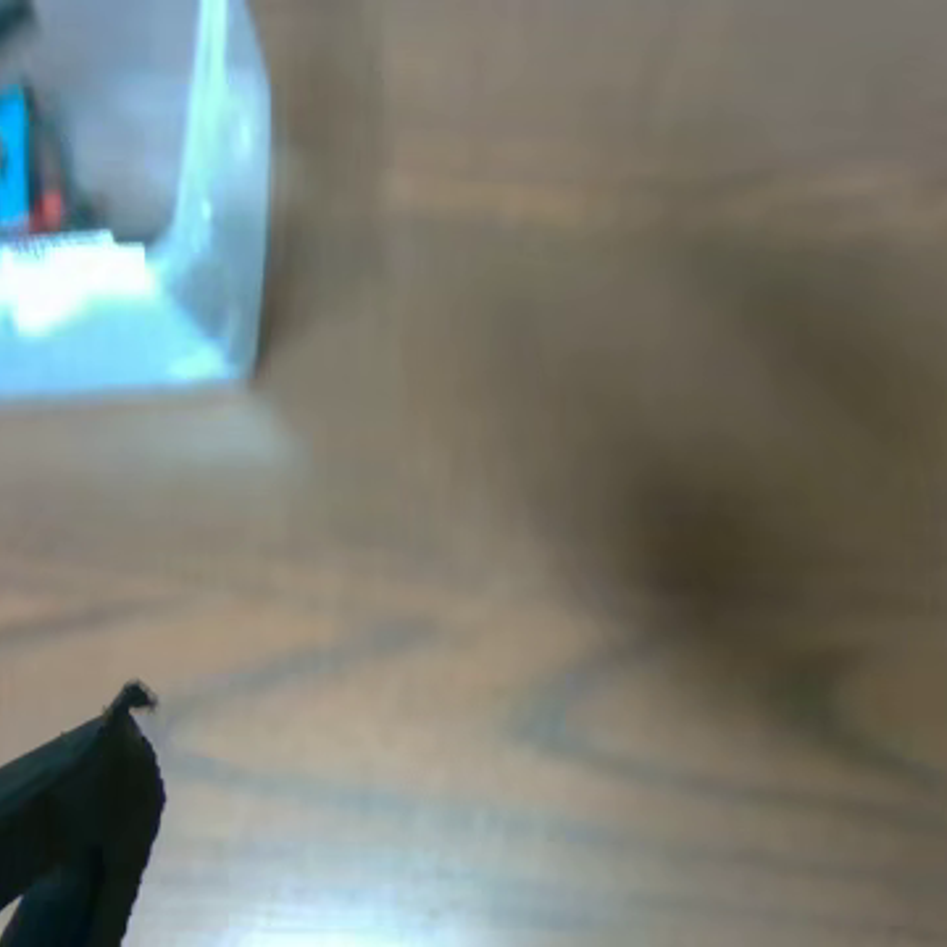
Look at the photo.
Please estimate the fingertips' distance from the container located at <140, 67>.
Around 0.435 m to the container located at <140, 67>.

